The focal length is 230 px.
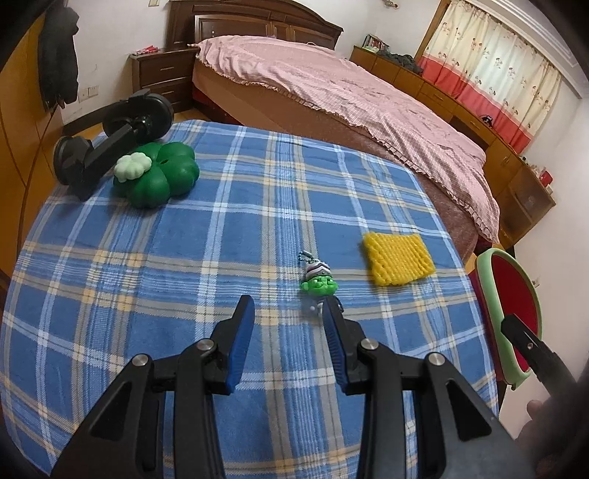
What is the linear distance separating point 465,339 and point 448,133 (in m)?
1.453

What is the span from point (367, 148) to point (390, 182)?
46.1 cm

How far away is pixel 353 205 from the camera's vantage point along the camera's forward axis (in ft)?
0.850

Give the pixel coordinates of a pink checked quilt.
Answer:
(350, 92)

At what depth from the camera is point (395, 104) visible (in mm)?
1069

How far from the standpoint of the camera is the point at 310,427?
0.384ft

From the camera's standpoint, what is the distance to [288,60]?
1131 millimetres

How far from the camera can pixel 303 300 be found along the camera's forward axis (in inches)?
6.88

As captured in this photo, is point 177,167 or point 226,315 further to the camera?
point 177,167

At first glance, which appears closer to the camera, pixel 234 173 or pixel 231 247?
pixel 231 247

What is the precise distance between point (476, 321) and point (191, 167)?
374mm

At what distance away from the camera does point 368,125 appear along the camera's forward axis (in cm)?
70.5

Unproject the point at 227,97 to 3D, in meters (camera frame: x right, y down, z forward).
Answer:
(-0.363, -0.828, 1.046)

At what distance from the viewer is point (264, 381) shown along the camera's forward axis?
0.432 feet

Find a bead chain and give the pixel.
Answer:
(305,255)

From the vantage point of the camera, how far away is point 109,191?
0.596ft

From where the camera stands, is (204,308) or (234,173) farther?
(234,173)

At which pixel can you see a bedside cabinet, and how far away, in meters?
(161, 79), 1.023 meters

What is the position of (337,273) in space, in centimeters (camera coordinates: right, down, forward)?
(4.1, 2.6, 19.8)

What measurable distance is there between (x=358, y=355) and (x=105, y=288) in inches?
7.16
